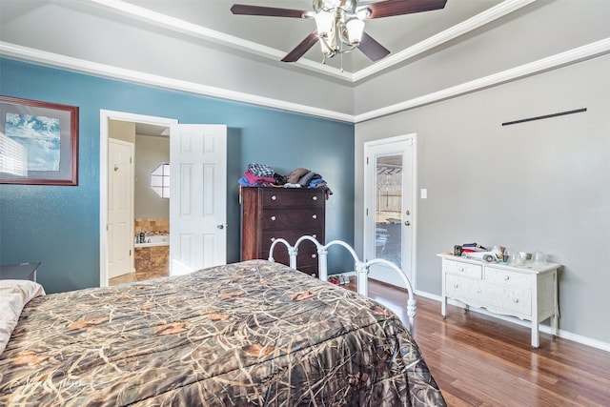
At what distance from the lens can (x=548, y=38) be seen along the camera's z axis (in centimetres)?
254

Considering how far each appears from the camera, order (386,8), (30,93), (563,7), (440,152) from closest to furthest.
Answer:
1. (386,8)
2. (563,7)
3. (30,93)
4. (440,152)

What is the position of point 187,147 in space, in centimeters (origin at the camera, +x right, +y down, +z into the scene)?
(-134, -64, 342)

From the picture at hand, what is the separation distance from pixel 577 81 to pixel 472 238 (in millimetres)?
1733

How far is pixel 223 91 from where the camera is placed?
3564 millimetres

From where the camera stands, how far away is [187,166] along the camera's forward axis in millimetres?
3422

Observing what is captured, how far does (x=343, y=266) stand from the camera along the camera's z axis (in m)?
4.83

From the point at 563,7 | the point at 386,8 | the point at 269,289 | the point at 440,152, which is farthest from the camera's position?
the point at 440,152

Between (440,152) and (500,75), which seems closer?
(500,75)

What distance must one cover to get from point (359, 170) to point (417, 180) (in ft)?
3.61

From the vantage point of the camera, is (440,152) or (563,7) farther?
(440,152)

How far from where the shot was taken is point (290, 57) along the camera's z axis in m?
2.59

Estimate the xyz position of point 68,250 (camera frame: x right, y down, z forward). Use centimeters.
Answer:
(-232, 46, 296)

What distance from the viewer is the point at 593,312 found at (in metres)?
2.58

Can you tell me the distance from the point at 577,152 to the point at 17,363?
3833 mm

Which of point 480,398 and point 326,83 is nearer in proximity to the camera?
point 480,398

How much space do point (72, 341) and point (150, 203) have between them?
5.51 metres

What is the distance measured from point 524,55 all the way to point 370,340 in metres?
3.00

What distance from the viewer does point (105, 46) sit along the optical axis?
8.99 ft

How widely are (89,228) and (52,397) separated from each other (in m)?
2.76

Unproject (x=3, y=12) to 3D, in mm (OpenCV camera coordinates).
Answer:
(-2338, -1478, 2334)

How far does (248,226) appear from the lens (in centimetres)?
355

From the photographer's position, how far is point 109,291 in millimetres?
1599
